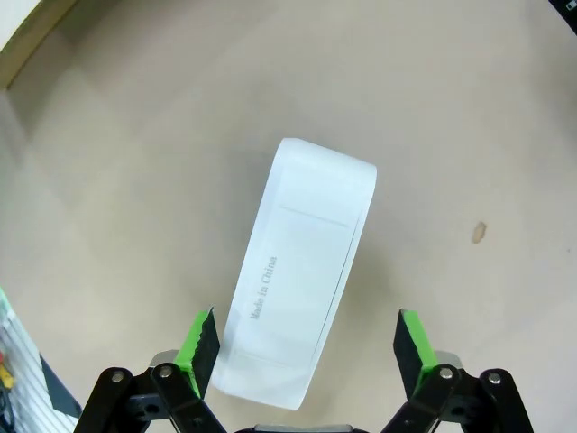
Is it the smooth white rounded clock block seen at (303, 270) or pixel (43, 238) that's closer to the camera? The smooth white rounded clock block seen at (303, 270)
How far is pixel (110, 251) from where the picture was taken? 8.7 inches
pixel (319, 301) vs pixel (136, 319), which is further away Pixel (136, 319)
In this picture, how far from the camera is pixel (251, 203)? 8.4 inches
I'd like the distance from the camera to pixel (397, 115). 8.0 inches
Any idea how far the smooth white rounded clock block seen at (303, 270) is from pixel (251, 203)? 3.4 inches
